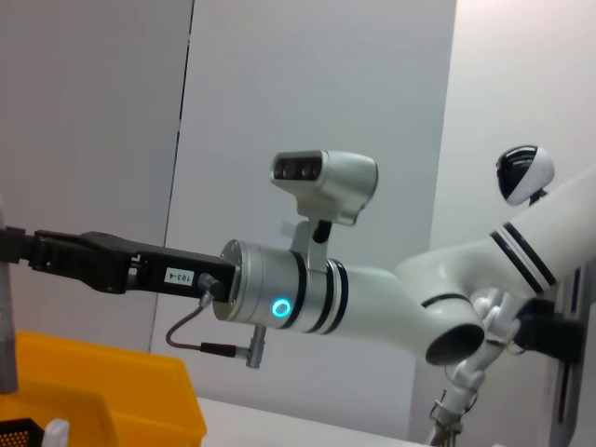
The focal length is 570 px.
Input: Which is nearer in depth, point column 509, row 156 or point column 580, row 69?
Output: That would be point column 509, row 156.
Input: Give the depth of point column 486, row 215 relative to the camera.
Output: I'd say 243 centimetres.
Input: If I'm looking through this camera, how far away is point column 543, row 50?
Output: Estimated at 236 centimetres.
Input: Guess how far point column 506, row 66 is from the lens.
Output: The depth is 239 centimetres.
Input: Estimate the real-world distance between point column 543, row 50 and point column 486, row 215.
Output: I'd say 71 centimetres.
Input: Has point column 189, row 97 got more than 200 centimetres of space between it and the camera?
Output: No
